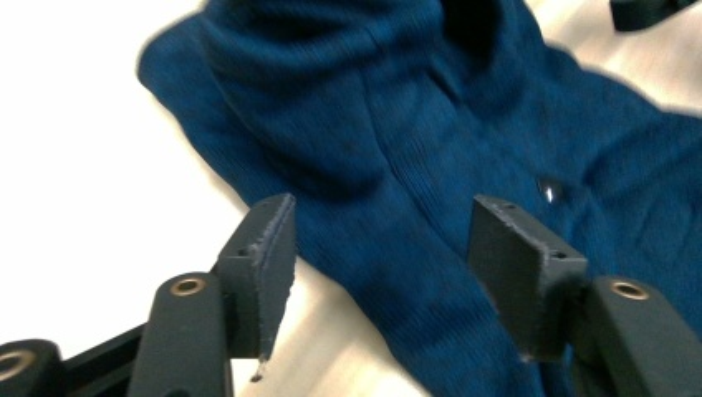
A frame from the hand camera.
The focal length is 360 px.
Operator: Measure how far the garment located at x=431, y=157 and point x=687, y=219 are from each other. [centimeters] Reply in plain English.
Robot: The actual distance between the garment located at x=431, y=157 and point x=687, y=219 is close to 13.8 cm.
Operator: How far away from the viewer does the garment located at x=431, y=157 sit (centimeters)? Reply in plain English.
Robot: The range from the camera to the garment located at x=431, y=157 is 15.1 cm.
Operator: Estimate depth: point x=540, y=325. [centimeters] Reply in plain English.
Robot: From the lens, point x=540, y=325 is about 7.2 cm away.
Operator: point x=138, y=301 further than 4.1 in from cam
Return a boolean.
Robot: true
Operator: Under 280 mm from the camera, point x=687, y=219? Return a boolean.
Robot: true
